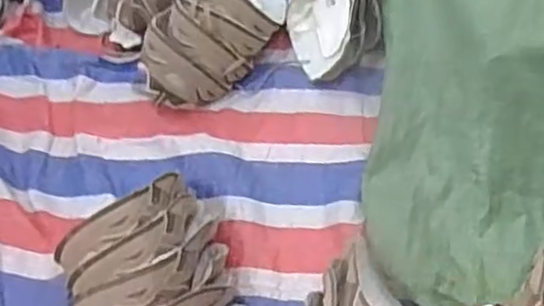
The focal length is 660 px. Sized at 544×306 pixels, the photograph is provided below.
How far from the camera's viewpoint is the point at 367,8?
1.164 metres

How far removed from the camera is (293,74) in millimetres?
1183

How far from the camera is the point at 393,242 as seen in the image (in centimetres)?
91.4

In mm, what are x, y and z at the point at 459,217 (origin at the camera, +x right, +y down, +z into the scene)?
(269, 94, 917)

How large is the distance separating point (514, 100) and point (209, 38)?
518 mm

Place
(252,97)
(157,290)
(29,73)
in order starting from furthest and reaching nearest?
1. (29,73)
2. (252,97)
3. (157,290)

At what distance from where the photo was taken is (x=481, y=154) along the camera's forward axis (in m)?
0.910

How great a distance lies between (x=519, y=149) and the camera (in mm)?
892

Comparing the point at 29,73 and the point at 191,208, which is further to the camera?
the point at 29,73

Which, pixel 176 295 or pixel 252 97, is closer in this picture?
pixel 176 295

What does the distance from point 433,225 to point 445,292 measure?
0.104 metres

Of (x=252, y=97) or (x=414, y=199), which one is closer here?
(x=414, y=199)

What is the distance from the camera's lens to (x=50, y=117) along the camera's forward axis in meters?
1.233

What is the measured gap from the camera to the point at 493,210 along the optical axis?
0.899 meters

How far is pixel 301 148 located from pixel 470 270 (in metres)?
0.333

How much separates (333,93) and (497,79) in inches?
12.98

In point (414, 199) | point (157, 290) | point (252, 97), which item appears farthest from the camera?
point (252, 97)

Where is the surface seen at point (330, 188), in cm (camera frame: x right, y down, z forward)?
(9.3, 5.5, 101.9)

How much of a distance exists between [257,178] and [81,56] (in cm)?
46.1

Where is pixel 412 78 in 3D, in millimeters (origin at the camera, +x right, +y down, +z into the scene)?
(214, -114, 981)

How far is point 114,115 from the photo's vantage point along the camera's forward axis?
120.1 cm

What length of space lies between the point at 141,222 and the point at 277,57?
473 millimetres

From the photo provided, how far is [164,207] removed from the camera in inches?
35.32
